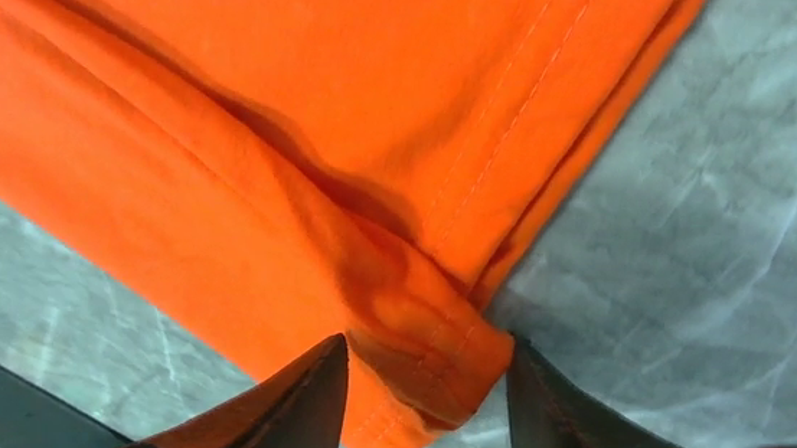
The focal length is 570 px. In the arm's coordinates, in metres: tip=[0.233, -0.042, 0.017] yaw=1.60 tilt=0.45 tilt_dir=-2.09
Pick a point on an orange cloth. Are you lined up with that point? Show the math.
Orange cloth: at (304, 139)
Going straight down, the gripper lands at: (424, 349)
Gap right in the image ≈ -0.031 m
Gap up in the image ≈ 0.052 m
Image right, in the arm's axes = (cos(yaw), sin(yaw)) = (cos(1.60), sin(1.60)) = (-0.029, 1.000)
Image up, in the arm's axes = (-sin(yaw), cos(yaw)) = (-1.000, -0.029)
Move = gap right * image right + gap up * image up = -0.031 * (-0.029, 1.000) + 0.052 * (-1.000, -0.029) = (-0.051, -0.033) m
Goal = tip + move = (0.233, -0.042) + (-0.051, -0.033) = (0.182, -0.075) m
Length of the move = sqrt((-0.051)^2 + (-0.033)^2) = 0.061 m
Lined up (within 0.02 m)? 0.061 >= 0.02, so no
